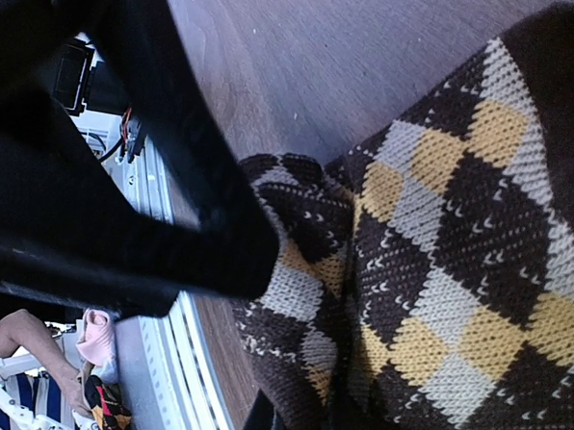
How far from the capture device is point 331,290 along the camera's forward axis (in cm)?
7.8

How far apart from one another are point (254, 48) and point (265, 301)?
4.63 inches

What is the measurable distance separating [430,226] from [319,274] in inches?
1.18

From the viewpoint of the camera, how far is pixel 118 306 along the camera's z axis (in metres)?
0.080

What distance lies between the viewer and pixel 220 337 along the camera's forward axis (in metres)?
0.152

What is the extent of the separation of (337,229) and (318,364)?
0.108 feet

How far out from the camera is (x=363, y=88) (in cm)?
8.9

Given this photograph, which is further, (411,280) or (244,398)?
(244,398)

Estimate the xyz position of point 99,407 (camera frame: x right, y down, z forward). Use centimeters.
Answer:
(-25.2, 25.8, 33.6)

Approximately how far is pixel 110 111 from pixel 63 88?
6.8 centimetres

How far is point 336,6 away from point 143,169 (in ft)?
0.827

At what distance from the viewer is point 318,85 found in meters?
0.104

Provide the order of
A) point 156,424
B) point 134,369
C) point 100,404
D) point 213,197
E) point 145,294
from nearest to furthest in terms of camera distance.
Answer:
point 213,197 < point 145,294 < point 156,424 < point 134,369 < point 100,404

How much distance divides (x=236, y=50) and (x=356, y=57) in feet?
0.287

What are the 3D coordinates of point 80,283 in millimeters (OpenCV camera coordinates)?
(-55, 18, 74)

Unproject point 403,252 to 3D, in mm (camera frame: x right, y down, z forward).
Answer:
(24, 8, 65)

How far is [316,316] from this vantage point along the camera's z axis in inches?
2.92

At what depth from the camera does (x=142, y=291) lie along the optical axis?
3.35 inches

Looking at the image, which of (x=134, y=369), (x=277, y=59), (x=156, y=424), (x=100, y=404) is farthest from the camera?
(x=100, y=404)

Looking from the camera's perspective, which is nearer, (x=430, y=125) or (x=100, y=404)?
(x=430, y=125)

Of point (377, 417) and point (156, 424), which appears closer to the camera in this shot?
point (377, 417)

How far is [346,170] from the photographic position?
8.3cm

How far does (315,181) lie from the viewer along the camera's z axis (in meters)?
0.087
